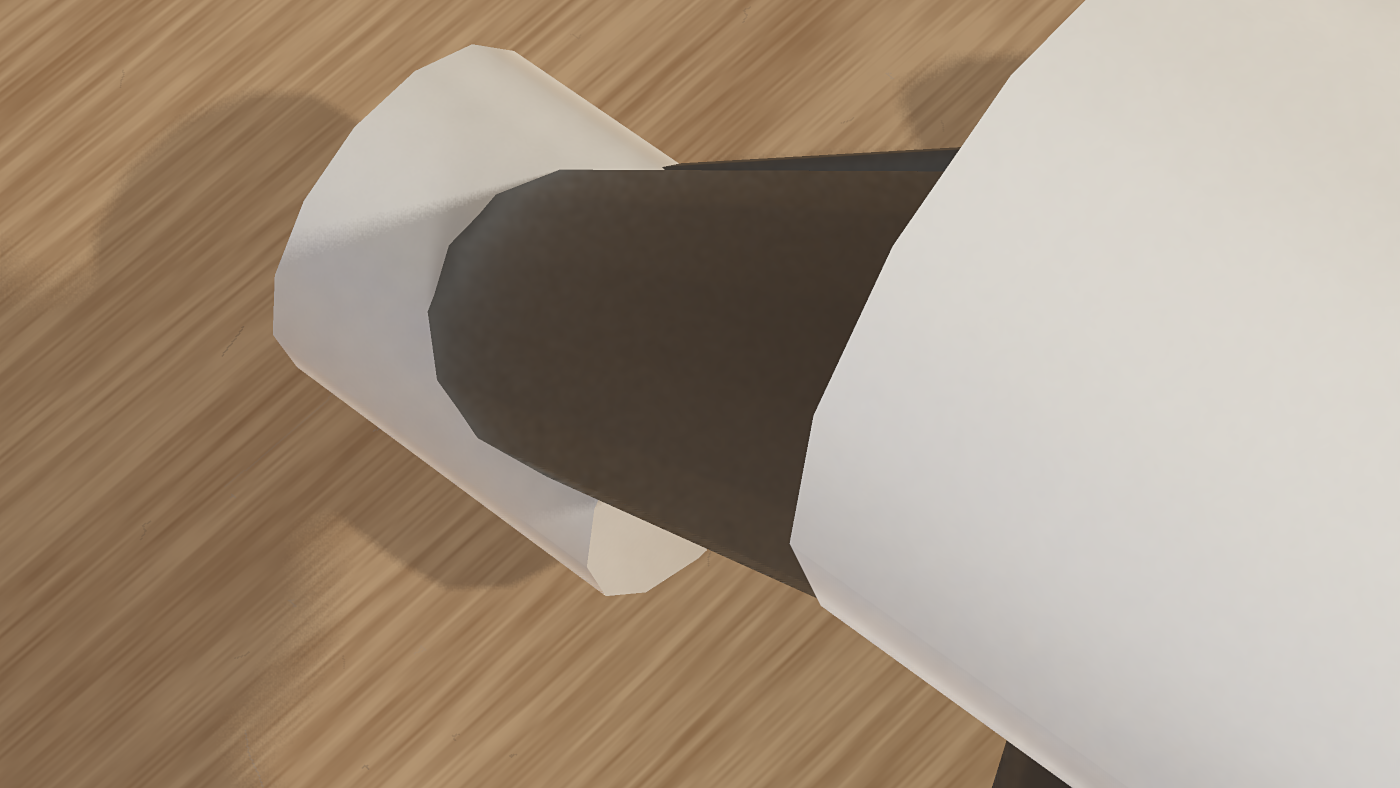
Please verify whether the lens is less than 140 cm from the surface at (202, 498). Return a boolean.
True

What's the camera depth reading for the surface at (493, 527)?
~71.2 cm.

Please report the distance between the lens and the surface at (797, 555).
~28.7 cm.

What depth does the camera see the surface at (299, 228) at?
~62.4 cm.

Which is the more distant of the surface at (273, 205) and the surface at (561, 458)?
The surface at (273, 205).

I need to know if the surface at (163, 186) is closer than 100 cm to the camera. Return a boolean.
True

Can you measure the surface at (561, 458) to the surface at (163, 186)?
~24.4 cm.

